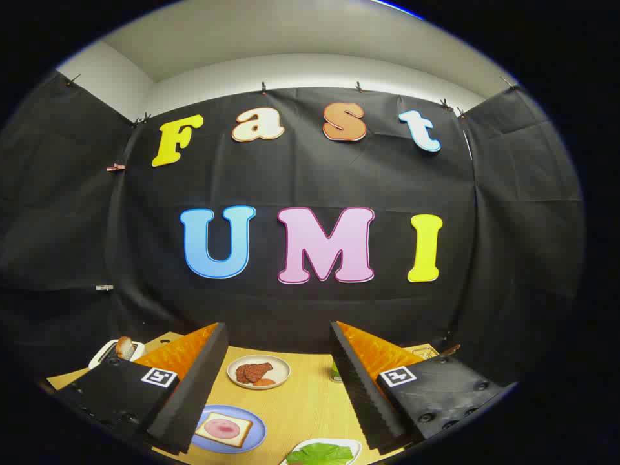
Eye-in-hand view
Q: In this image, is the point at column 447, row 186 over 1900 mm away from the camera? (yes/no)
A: No.
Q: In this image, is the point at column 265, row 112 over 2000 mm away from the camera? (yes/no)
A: No.
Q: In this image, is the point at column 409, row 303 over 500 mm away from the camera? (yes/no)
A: Yes.
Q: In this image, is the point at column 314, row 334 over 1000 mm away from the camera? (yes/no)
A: No.
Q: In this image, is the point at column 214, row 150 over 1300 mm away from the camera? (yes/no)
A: No.
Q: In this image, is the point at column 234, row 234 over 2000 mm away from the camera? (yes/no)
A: No.
